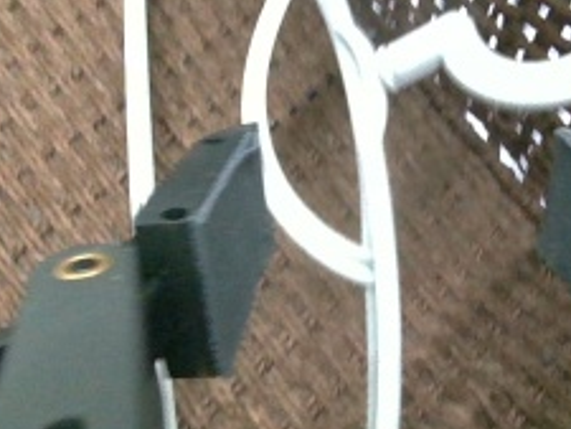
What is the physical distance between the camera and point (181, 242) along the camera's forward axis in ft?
0.272

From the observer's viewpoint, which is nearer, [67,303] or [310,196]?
[67,303]

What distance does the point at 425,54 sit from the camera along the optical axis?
152mm

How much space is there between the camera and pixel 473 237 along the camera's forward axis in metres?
0.221

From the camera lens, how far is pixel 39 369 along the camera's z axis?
64mm

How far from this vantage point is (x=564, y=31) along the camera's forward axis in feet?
0.503

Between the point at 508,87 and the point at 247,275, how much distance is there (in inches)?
3.27

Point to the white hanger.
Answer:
(376, 298)

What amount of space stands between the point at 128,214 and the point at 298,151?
75 millimetres

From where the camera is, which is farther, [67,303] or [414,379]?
[414,379]

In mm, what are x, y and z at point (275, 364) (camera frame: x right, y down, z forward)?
(-3, 58, 217)

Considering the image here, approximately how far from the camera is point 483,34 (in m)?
0.186

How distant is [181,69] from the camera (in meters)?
0.258

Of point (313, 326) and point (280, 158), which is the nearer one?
point (313, 326)

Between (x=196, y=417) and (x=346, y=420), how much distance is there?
0.057 m

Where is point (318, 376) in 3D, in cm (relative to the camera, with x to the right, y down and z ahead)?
(1.3, 6.3, 21.3)

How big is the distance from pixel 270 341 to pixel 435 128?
11.5 centimetres

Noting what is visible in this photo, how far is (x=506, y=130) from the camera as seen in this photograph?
0.212 m
